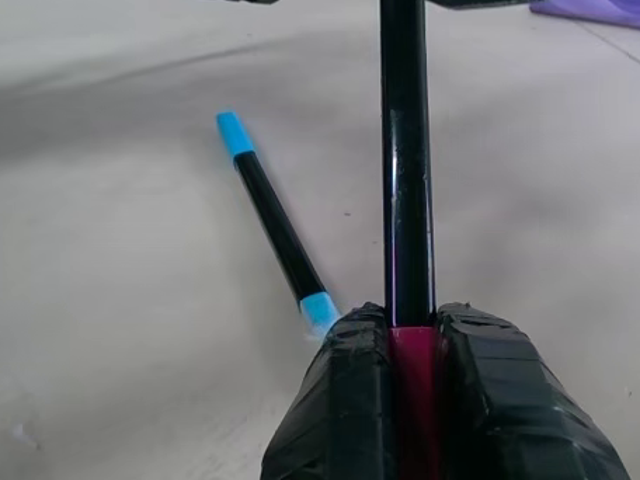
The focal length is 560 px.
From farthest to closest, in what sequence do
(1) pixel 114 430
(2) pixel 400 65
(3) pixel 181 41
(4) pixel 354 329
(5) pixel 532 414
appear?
(3) pixel 181 41 → (1) pixel 114 430 → (2) pixel 400 65 → (4) pixel 354 329 → (5) pixel 532 414

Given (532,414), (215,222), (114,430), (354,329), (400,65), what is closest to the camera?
(532,414)

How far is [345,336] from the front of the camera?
0.260ft

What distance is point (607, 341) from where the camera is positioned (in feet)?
0.55

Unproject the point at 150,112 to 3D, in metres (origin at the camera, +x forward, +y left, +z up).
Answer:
(0.265, 0.078, 0.058)

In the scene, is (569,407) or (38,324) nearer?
(569,407)

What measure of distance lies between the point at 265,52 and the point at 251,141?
7.5cm

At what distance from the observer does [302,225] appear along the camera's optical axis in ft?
0.69

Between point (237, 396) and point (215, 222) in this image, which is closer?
point (237, 396)

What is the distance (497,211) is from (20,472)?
0.18m

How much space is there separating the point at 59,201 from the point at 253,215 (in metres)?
0.08

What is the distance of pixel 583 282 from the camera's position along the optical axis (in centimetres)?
18.4

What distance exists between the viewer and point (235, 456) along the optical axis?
0.15 m

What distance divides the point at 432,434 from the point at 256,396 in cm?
9.0

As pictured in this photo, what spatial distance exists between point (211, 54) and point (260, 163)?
0.317ft

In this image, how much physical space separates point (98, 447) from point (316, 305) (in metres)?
0.07

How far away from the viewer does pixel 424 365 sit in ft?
0.27

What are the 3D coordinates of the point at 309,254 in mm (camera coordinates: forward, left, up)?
(201, 3, -6)

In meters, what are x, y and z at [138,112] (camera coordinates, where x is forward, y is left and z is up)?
(0.265, 0.084, 0.058)

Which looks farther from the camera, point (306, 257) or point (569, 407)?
point (306, 257)

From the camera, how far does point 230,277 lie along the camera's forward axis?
19.5 centimetres

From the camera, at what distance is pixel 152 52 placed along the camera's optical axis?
30.3 centimetres

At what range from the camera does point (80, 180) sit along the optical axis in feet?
0.76
